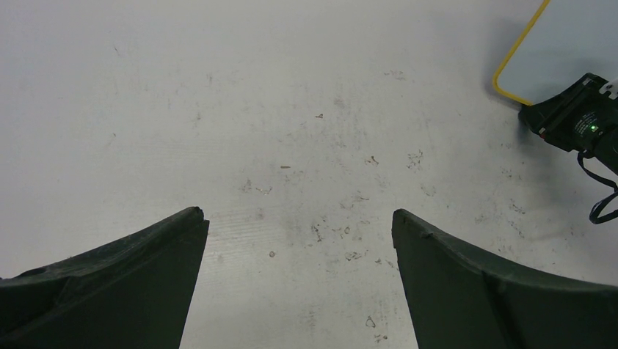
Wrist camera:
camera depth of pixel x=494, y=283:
0.065 m.
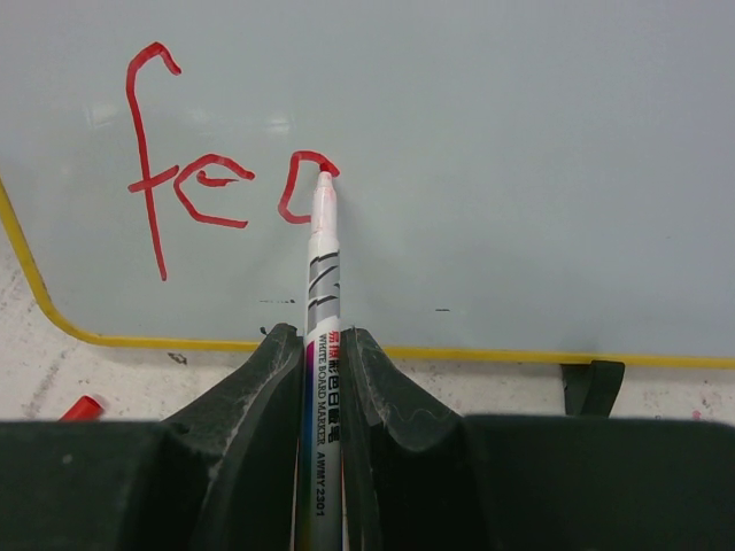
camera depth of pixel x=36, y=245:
0.181 m.
